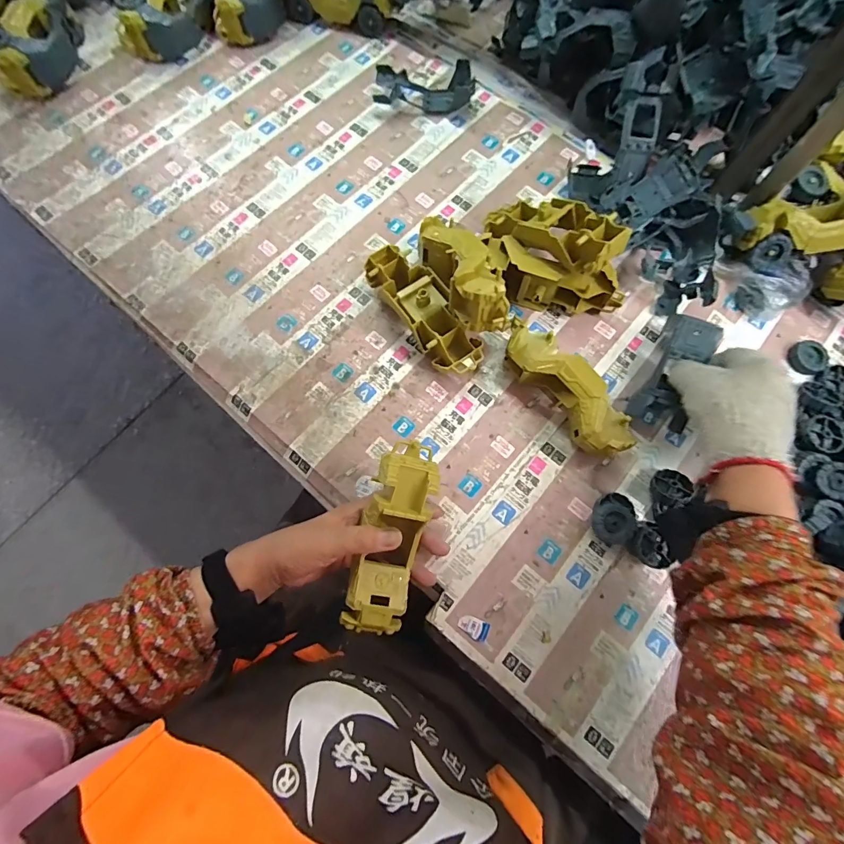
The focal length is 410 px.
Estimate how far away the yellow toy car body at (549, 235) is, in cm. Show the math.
Edge pixels: (493, 211), (612, 262)
Actual size ≈ 13.8 cm
Size in the image = sqrt((612 - 493)^2 + (262 - 211)^2) = 129 px
Depth = focal length * actual size / size in the image = 410 * 13.8 / 129 = 43.9 cm
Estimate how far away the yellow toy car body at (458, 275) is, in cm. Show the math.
Edge pixels: (430, 217), (502, 330)
Actual size ≈ 14.0 cm
Size in the image = sqrt((502 - 430)^2 + (330 - 217)^2) = 134 px
Depth = focal length * actual size / size in the image = 410 * 14.0 / 134 = 42.8 cm
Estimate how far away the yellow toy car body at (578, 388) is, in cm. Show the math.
Edge pixels: (511, 322), (625, 451)
Actual size ≈ 18.0 cm
Size in the image = sqrt((625 - 511)^2 + (451 - 322)^2) = 172 px
Depth = focal length * actual size / size in the image = 410 * 18.0 / 172 = 42.9 cm
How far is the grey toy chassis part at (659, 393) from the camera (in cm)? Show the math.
Edge pixels: (696, 318), (651, 426)
Actual size ≈ 12.4 cm
Size in the image = sqrt((696 - 651)^2 + (426 - 318)^2) = 117 px
Depth = focal length * actual size / size in the image = 410 * 12.4 / 117 = 43.5 cm
